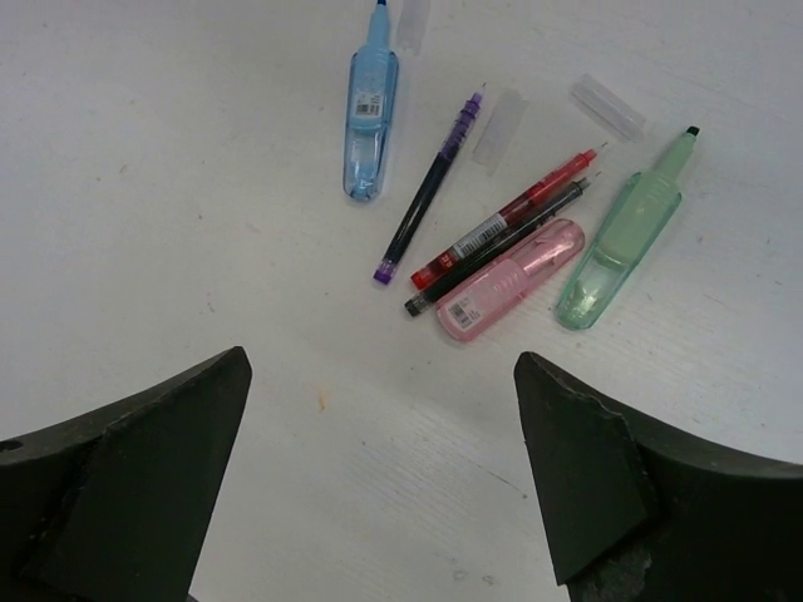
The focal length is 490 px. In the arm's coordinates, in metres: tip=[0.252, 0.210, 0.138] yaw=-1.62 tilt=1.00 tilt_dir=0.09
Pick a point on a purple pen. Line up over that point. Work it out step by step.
Purple pen: pixel (424, 195)
Where the gripper would land: (437, 361)
Gap right in the picture ≈ -0.006 m
Gap up in the picture ≈ 0.090 m
Picture right, in the arm's axes = (cos(yaw), sin(yaw)) = (cos(-1.62), sin(-1.62)) = (-0.049, -0.999)
Picture up, in the arm's axes = (-sin(yaw), cos(yaw)) = (0.999, -0.049)
Move = gap right × picture right + gap up × picture up = -0.006 × (-0.049, -0.999) + 0.090 × (0.999, -0.049) = (0.090, 0.002) m
Target = tip + move = (0.252, 0.210) + (0.090, 0.002) = (0.342, 0.212) m
Length of the move = √(0.090² + 0.002²) = 0.090 m
Lined up to begin with (within 0.02 m)? 0.090 ≥ 0.02, so no
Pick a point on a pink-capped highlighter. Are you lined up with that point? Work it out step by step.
Pink-capped highlighter: pixel (515, 275)
Where the gripper would land: (437, 361)
Gap right in the picture ≈ 0.041 m
Gap up in the picture ≈ 0.044 m
Picture right, in the arm's axes = (cos(yaw), sin(yaw)) = (cos(-1.62), sin(-1.62)) = (-0.049, -0.999)
Picture up, in the arm's axes = (-sin(yaw), cos(yaw)) = (0.999, -0.049)
Move = gap right × picture right + gap up × picture up = 0.041 × (-0.049, -0.999) + 0.044 × (0.999, -0.049) = (0.042, -0.043) m
Target = tip + move = (0.252, 0.210) + (0.042, -0.043) = (0.294, 0.167) m
Length of the move = √(0.042² + (-0.043)²) = 0.060 m
Lined up (within 0.02 m)? 0.060 ≥ 0.02, so no
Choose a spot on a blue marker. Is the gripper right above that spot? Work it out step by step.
Blue marker: pixel (374, 65)
Where the gripper would land: (437, 361)
Gap right in the picture ≈ -0.033 m
Gap up in the picture ≈ 0.163 m
Picture right, in the arm's axes = (cos(yaw), sin(yaw)) = (cos(-1.62), sin(-1.62)) = (-0.049, -0.999)
Picture up, in the arm's axes = (-sin(yaw), cos(yaw)) = (0.999, -0.049)
Move = gap right × picture right + gap up × picture up = -0.033 × (-0.049, -0.999) + 0.163 × (0.999, -0.049) = (0.164, 0.025) m
Target = tip + move = (0.252, 0.210) + (0.164, 0.025) = (0.416, 0.235) m
Length of the move = √(0.164² + 0.025²) = 0.166 m
Lined up (within 0.02 m)? 0.166 ≥ 0.02, so no
